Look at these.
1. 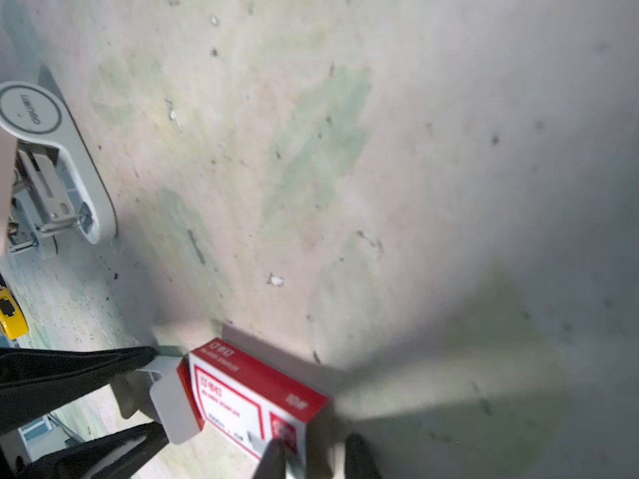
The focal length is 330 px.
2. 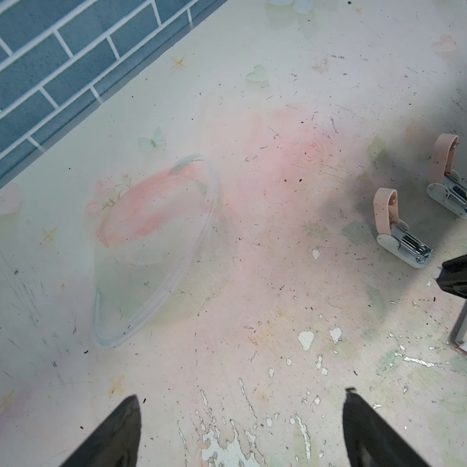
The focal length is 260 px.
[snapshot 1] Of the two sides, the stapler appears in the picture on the left.
